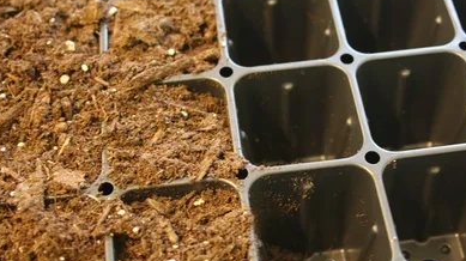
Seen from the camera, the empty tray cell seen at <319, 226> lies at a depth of 0.29 meters.
